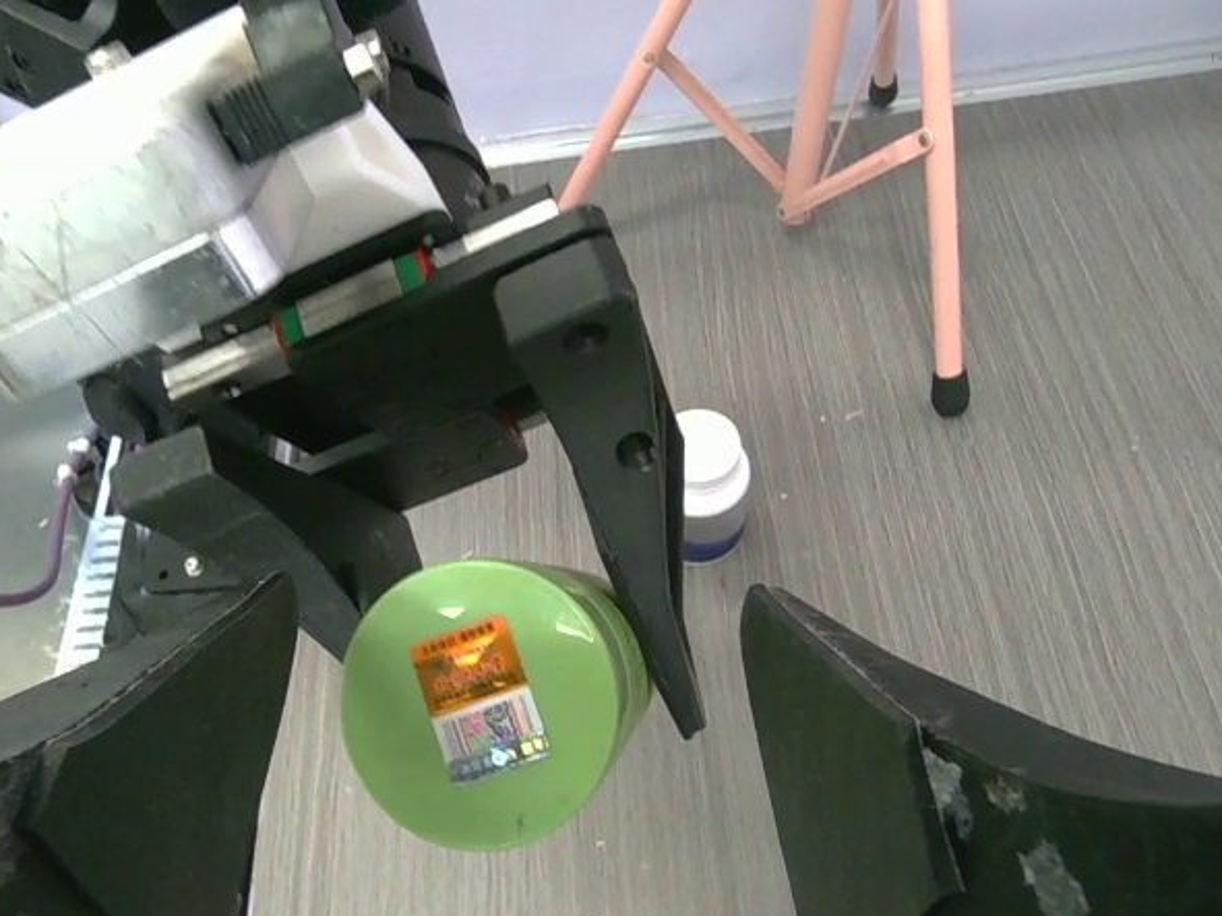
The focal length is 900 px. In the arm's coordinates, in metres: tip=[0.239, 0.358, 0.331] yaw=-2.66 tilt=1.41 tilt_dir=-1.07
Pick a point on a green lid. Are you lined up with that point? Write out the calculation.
Green lid: pixel (495, 687)
Going straight down, the gripper lands at: (511, 603)
Error right in the picture ≈ -0.003 m
Error up in the picture ≈ -0.013 m
Picture right, in the arm's axes = (cos(yaw), sin(yaw)) = (cos(-2.66), sin(-2.66)) = (-0.886, -0.463)
Picture up, in the arm's axes = (-sin(yaw), cos(yaw)) = (0.463, -0.886)
Move = error right * picture right + error up * picture up = -0.003 * (-0.886, -0.463) + (-0.013) * (0.463, -0.886) = (-0.003, 0.013) m
Goal = tip + move = (0.239, 0.358) + (-0.003, 0.013) = (0.236, 0.371) m
Length of the move = sqrt((-0.003)^2 + 0.013^2) = 0.013 m
Lined up (within 0.02 m)? 0.013 < 0.02, so yes
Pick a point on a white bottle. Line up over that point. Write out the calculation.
White bottle: pixel (714, 460)
Going straight down, the gripper lands at: (511, 603)
Error right in the picture ≈ 0.062 m
Error up in the picture ≈ 0.166 m
Picture right, in the arm's axes = (cos(yaw), sin(yaw)) = (cos(-2.66), sin(-2.66)) = (-0.886, -0.463)
Picture up, in the arm's axes = (-sin(yaw), cos(yaw)) = (0.463, -0.886)
Move = error right * picture right + error up * picture up = 0.062 * (-0.886, -0.463) + 0.166 * (0.463, -0.886) = (0.022, -0.176) m
Goal = tip + move = (0.239, 0.358) + (0.022, -0.176) = (0.261, 0.182) m
Length of the move = sqrt(0.022^2 + (-0.176)^2) = 0.177 m
Lined up before the move (within 0.02 m)? 0.177 >= 0.02, so no
